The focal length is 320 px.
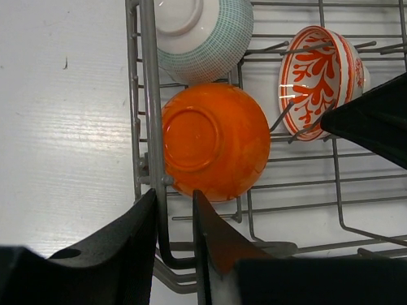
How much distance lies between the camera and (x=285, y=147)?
1.281ft

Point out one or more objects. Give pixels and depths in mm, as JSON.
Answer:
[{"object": "orange bowl", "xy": [213, 140], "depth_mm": 255}]

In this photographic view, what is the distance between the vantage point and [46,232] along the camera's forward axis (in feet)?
1.116

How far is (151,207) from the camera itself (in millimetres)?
133

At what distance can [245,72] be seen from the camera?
390mm

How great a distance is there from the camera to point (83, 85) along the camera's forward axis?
14.15 inches

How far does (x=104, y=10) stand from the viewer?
370 mm

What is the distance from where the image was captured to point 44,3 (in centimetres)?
35.8

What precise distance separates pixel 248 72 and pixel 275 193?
15.0 cm

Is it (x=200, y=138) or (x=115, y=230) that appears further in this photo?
(x=200, y=138)

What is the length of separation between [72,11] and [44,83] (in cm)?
9.1

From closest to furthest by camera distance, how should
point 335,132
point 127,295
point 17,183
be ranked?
point 127,295, point 335,132, point 17,183

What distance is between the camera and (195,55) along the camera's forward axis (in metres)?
0.282

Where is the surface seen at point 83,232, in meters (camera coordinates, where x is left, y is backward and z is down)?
(0.134, -0.347, 0.090)

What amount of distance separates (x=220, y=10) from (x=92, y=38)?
0.565 ft

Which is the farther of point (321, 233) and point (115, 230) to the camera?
point (321, 233)

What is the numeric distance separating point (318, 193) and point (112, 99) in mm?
274

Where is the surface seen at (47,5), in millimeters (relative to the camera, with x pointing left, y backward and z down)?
(180, -359, -170)
